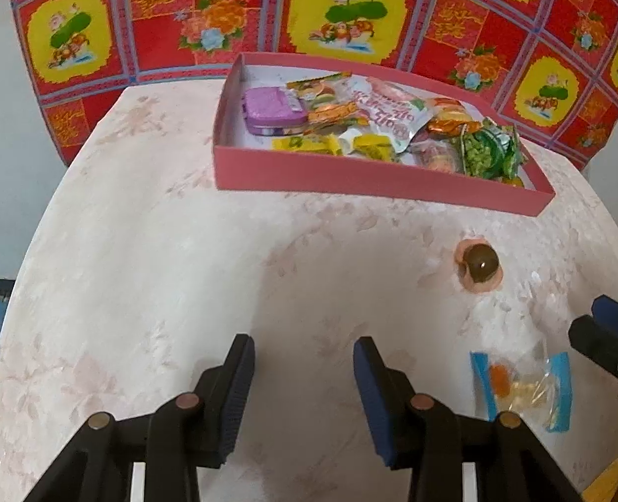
Q1. Range to the pink box near <363, 177>? Use a full sentence.
A1. The distance from the camera to the pink box near <363, 177> is 17.9 centimetres.

Q2. The spot at pixel <479, 222> is less than 10 centimetres from camera, true?
A2. No

Q3. Out of the spot at pixel <373, 489> and the round table near <140, 299>, which is closer in? Use a full sentence.
A3. Between the spot at pixel <373, 489> and the round table near <140, 299>, the lens is nearest to the spot at pixel <373, 489>.

Q4. Can you tell how far the purple tin near <272, 110> is from the camera? Use a full sentence.
A4. From the lens, the purple tin near <272, 110> is about 20.6 centimetres away.

Q5. What is the depth value of the spot at pixel <446, 53>? Use a full sentence.
A5. Along the camera's viewing axis, the spot at pixel <446, 53> is 26.0 centimetres out.

Q6. Say the depth of the brown jelly cup near <483, 267>. Use a full sentence.
A6. From where the picture was taken, the brown jelly cup near <483, 267> is about 16.3 centimetres away.

